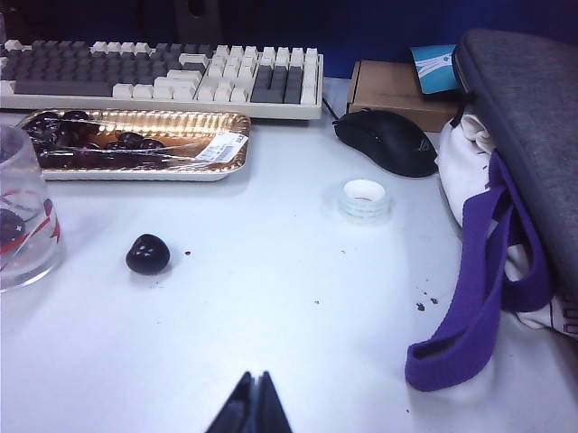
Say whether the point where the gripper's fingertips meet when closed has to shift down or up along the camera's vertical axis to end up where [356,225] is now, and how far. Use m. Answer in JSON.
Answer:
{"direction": "up", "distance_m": 0.029}

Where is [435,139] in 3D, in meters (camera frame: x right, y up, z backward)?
(0.162, 0.087, -0.472)

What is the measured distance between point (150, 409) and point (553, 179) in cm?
27.1

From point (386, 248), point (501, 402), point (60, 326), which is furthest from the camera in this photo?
point (386, 248)

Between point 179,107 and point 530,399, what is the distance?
42.8 centimetres

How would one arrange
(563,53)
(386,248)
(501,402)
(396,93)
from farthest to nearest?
(396,93), (563,53), (386,248), (501,402)

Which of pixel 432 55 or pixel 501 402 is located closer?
pixel 501 402

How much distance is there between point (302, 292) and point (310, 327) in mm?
29

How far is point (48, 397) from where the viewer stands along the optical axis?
0.723 feet

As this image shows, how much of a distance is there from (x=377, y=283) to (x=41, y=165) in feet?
1.015

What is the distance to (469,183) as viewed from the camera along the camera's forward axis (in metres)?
0.338

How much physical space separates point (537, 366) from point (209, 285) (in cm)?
21.2

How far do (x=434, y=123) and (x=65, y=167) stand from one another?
0.390m

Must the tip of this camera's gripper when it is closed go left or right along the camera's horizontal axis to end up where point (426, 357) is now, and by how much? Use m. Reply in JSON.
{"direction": "right", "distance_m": 0.080}

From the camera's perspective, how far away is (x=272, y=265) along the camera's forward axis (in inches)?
12.03

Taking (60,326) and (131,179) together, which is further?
(131,179)

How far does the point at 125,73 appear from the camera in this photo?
1.685 ft

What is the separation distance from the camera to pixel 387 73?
573mm

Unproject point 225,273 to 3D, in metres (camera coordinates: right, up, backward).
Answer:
(-0.050, -0.042, -0.297)

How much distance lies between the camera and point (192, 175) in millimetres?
369

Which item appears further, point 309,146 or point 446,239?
point 309,146

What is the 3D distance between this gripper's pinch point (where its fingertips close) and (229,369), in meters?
0.152

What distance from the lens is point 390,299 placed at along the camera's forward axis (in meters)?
0.282

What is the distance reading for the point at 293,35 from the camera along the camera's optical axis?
1.997 ft

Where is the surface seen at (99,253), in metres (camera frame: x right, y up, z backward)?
(-0.147, -0.029, -0.311)

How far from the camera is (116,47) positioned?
55.6cm

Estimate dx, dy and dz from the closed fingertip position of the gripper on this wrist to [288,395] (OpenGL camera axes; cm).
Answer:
(0.6, -6.1, -12.9)
